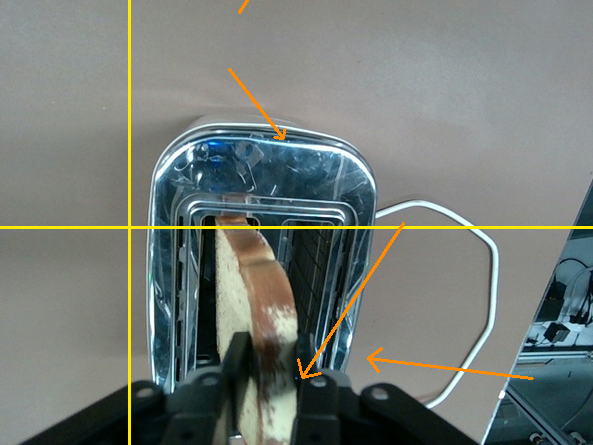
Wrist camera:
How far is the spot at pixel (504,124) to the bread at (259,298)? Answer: Straight line: 0.440m.
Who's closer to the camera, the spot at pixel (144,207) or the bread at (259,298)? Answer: Should be the bread at (259,298).
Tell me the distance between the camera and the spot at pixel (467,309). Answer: About 0.544m.
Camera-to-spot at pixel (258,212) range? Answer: The depth is 0.234m.
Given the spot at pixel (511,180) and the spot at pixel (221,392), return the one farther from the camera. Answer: The spot at pixel (511,180) is farther.
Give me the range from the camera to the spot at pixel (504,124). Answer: The spot at pixel (504,124) sits about 0.456m away.
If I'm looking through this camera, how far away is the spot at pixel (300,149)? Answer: Looks like 0.230m.
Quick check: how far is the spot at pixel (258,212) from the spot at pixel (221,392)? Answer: Best guess: 0.136m.
